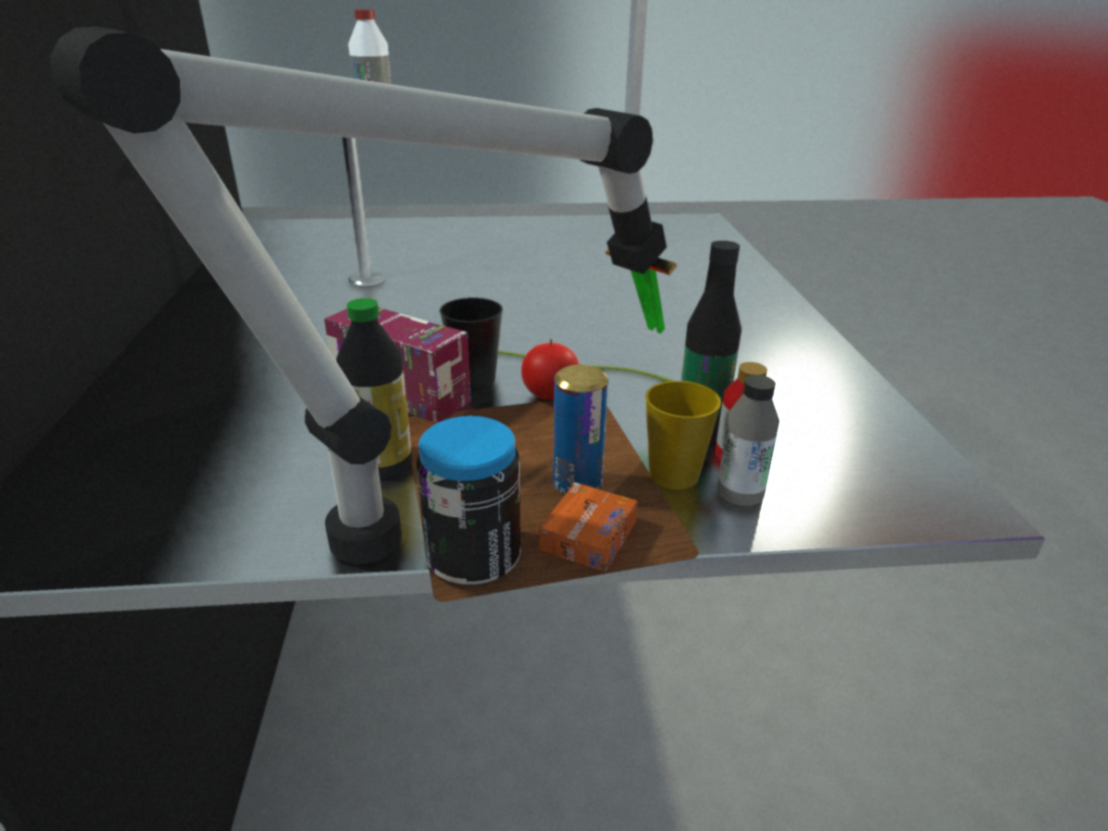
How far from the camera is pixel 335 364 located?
23.53 inches

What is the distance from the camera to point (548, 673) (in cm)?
173.2

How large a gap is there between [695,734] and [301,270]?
1.248 m

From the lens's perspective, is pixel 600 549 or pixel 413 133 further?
pixel 600 549

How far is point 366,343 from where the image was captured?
2.402 feet

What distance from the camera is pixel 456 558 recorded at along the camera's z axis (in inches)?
25.32

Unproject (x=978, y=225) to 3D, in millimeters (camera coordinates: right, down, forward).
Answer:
(2795, -1250, 4871)

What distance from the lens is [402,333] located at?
890 millimetres

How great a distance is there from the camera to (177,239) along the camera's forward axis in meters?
1.264

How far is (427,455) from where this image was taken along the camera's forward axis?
2.003 ft

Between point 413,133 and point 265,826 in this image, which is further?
point 265,826

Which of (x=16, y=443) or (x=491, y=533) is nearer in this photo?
(x=491, y=533)

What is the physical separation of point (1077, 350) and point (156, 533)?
12.250ft

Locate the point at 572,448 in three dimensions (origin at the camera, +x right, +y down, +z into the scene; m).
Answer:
(0.018, 0.033, 0.742)

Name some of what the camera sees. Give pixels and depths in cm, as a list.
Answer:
- can (579,427): 72.7 cm
- bottle (378,379): 74.2 cm

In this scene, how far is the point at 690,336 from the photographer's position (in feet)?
2.678

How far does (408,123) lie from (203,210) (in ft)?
0.524

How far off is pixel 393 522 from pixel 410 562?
41mm
